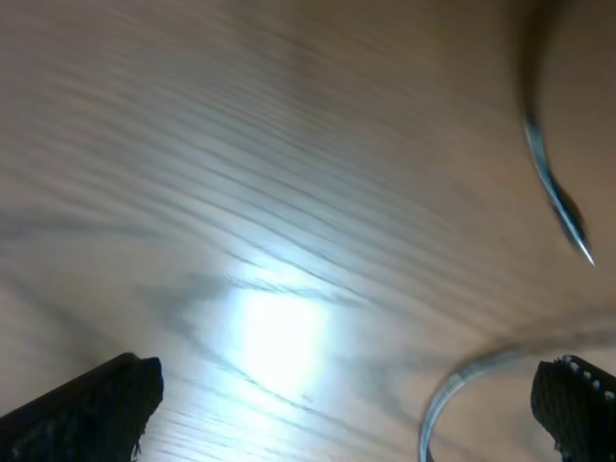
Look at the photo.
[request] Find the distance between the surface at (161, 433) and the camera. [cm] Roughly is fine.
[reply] 24 cm
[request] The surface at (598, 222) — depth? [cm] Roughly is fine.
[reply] 18 cm
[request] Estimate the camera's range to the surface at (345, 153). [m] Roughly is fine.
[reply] 0.18 m
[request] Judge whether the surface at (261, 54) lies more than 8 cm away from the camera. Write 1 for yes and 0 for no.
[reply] 1
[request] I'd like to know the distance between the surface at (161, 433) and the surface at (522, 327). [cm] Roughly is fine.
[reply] 21 cm
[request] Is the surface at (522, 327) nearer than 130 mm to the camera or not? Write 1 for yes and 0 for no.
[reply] 0
